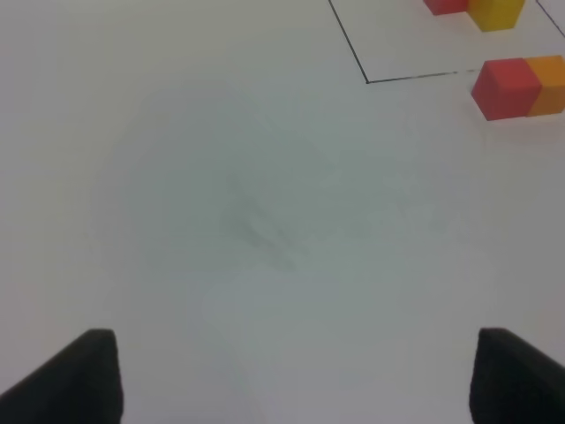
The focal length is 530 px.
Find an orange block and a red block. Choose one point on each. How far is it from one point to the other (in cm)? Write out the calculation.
Orange block: pixel (549, 84), depth ~ 42.1 cm
Red block: pixel (505, 87), depth ~ 42.7 cm
Difference in the image plane ~ 3.2 cm
Depth difference = 42.7 - 42.1 = 0.6 cm
Total distance = sqrt(difference in the image plane**2 + depth difference**2) = sqrt(3.2**2 + 0.6**2) = 3.3 cm
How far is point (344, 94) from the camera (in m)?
0.459
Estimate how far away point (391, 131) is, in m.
0.436
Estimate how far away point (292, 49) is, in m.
0.488
